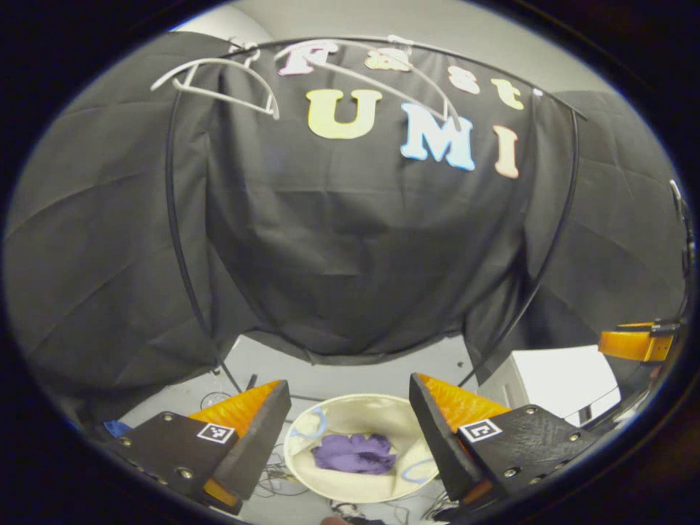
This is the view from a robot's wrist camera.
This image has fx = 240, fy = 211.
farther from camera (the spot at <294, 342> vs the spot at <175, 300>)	spot at <294, 342>
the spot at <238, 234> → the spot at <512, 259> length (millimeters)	1195
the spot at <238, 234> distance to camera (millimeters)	912
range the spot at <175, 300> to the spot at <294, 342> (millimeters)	631
